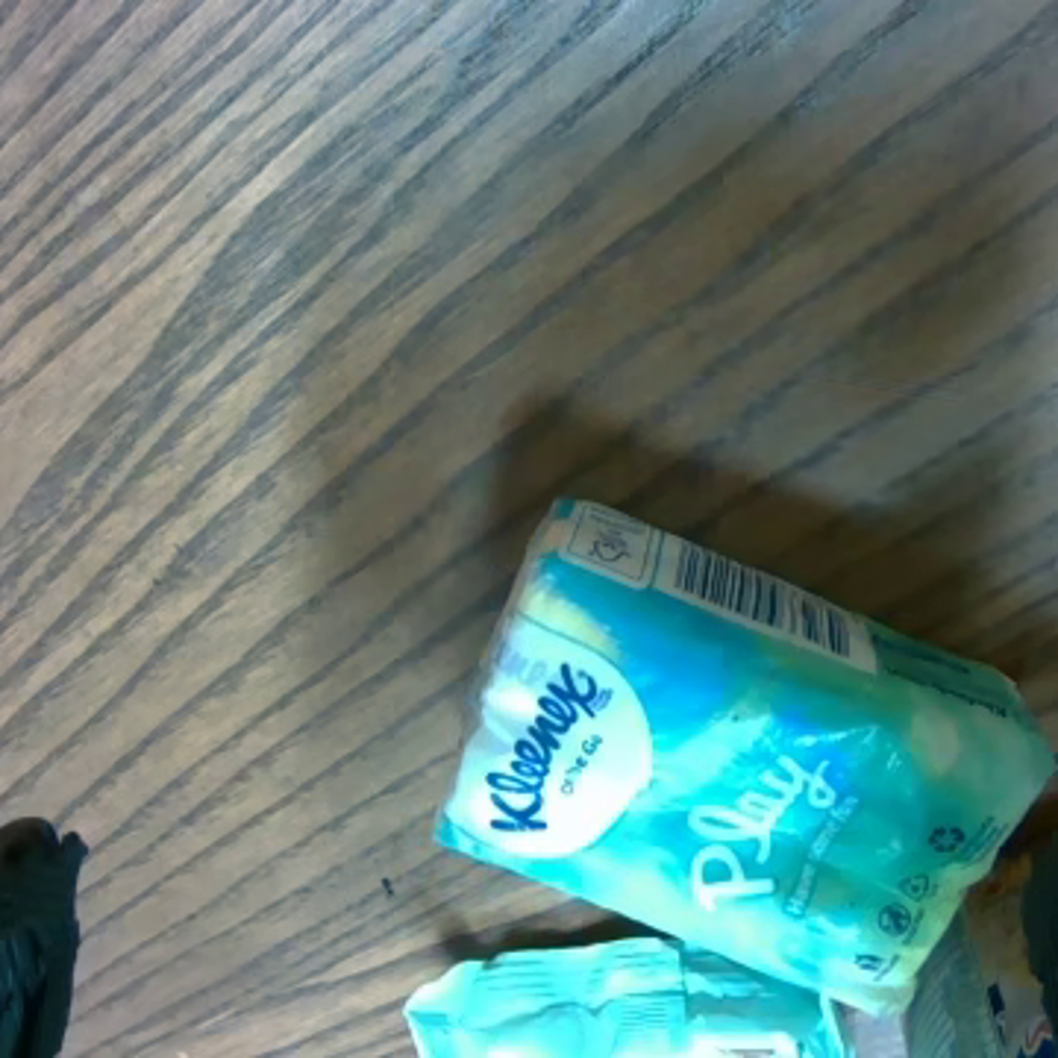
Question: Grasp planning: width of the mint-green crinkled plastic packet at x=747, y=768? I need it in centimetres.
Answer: about 7 cm

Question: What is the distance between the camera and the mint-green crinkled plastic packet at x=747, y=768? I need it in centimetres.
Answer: about 13 cm

